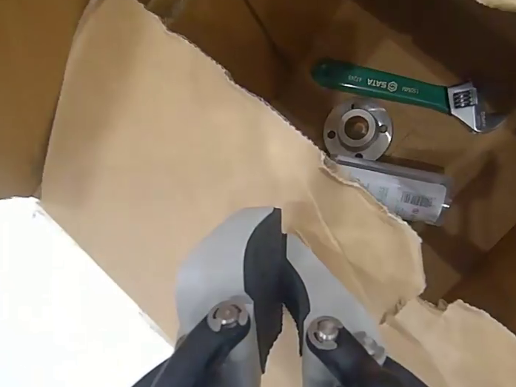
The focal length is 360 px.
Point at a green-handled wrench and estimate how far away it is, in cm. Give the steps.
Location: (460, 101)
Edges: (318, 61), (504, 116)
Apparent size = sqrt((504 - 318)**2 + (116 - 61)**2) = 194 px
Physical size ~ 15.5 cm
Depth = focal length * physical size / apparent size = 360 * 15.5 / 194 = 28.8 cm
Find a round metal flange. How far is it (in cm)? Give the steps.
Location: (358, 129)
Edges: (324, 129), (392, 129)
Apparent size = 392 - 324 = 68 px
Physical size ~ 5.6 cm
Depth = focal length * physical size / apparent size = 360 * 5.6 / 68 = 29.6 cm
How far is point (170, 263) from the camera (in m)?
0.161
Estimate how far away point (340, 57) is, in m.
0.296
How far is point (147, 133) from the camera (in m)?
0.151
